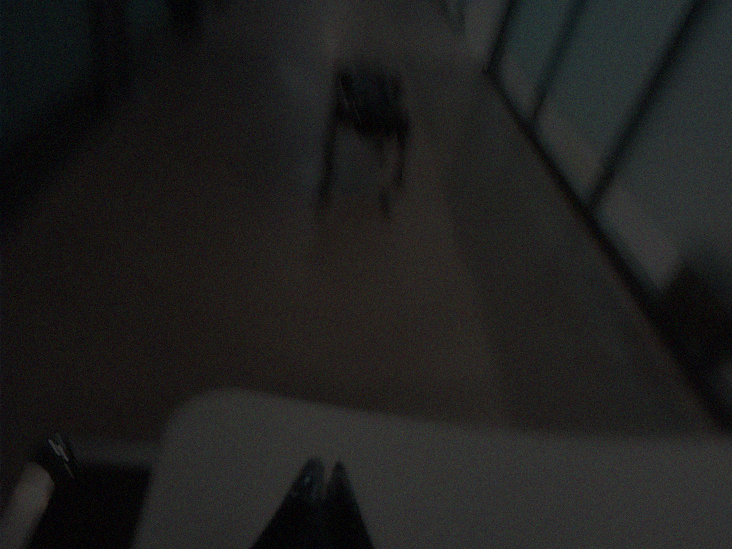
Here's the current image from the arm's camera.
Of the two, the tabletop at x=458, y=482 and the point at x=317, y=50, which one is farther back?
the point at x=317, y=50
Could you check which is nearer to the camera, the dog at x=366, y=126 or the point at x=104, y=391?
the point at x=104, y=391
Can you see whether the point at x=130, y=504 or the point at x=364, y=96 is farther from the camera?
the point at x=364, y=96
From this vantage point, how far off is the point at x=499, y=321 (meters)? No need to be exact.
about 1.8 m
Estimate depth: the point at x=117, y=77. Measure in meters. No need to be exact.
about 2.4 m
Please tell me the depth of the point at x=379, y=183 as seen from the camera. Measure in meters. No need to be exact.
about 2.5 m
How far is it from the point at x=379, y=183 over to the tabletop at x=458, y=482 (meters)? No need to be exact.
about 2.2 m
